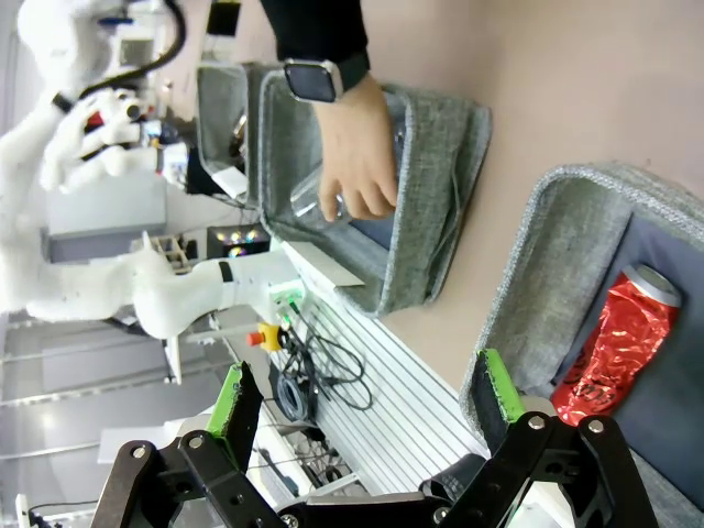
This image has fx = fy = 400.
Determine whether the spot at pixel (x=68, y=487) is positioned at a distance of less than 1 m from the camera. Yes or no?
No
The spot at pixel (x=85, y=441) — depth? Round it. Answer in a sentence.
Measured from the camera, the spot at pixel (x=85, y=441) is 2.8 m away.
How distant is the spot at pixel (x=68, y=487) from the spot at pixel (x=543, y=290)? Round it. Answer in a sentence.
In the real scene, the spot at pixel (x=543, y=290) and the spot at pixel (x=68, y=487) are separated by 3.7 m, point to point.
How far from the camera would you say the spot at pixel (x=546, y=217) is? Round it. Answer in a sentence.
The image puts the spot at pixel (x=546, y=217) at a depth of 0.2 m.
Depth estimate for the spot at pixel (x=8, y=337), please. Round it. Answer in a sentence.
Along the camera's viewing axis, the spot at pixel (x=8, y=337) is 3.2 m out.
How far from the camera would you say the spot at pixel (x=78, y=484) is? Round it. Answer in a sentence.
The z-distance from the camera to the spot at pixel (x=78, y=484) is 2.5 m.
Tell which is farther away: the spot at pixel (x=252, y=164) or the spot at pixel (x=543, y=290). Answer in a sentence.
Given the spot at pixel (x=252, y=164) and the spot at pixel (x=543, y=290), the farther one from the lens is the spot at pixel (x=252, y=164).
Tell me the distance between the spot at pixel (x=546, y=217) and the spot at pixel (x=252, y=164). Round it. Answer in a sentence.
The real-world distance between the spot at pixel (x=546, y=217) and the spot at pixel (x=252, y=164) is approximately 0.5 m.
